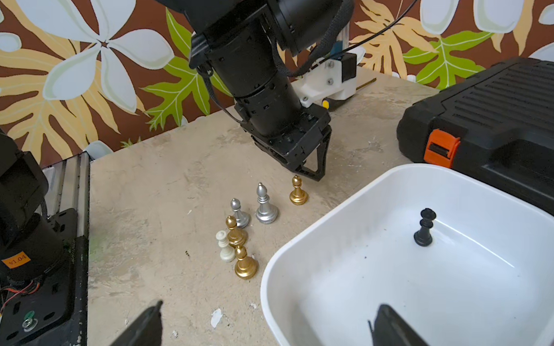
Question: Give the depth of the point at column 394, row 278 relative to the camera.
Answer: about 0.284 metres

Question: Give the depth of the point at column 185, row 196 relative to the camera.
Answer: about 0.431 metres

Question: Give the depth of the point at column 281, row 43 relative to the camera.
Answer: about 0.230 metres

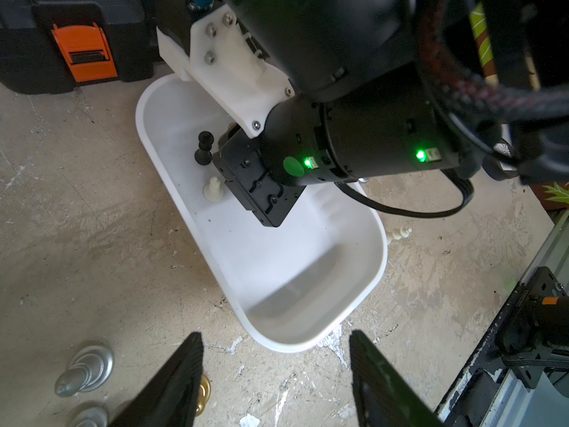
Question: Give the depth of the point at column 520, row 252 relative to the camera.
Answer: about 0.429 metres

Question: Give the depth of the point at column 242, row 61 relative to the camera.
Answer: about 0.152 metres

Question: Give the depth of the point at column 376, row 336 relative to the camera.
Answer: about 0.280 metres

